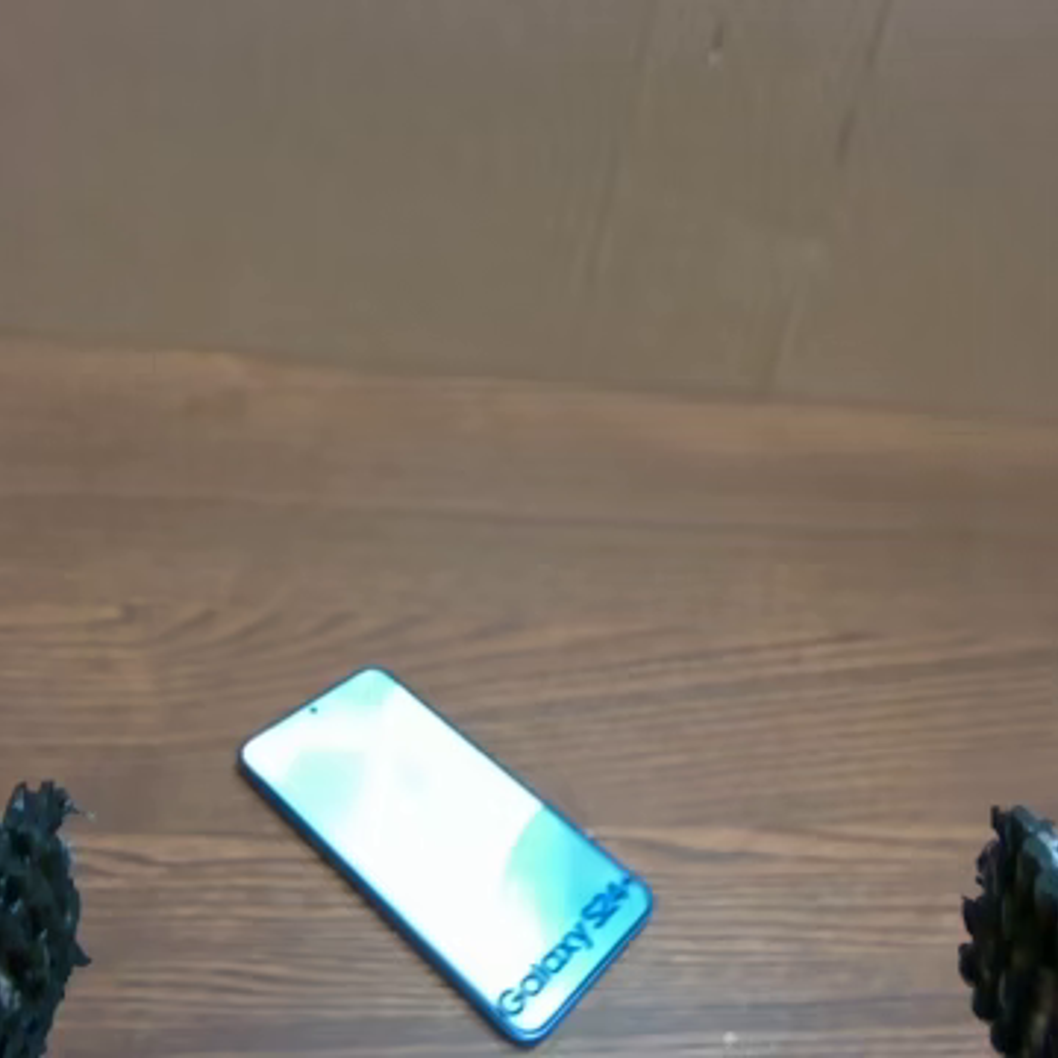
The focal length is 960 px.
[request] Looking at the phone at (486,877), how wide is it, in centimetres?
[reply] approx. 7.1 cm
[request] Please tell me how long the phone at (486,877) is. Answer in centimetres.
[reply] approx. 15.6 cm
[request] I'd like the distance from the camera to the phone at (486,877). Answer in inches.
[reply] approx. 13.6 in
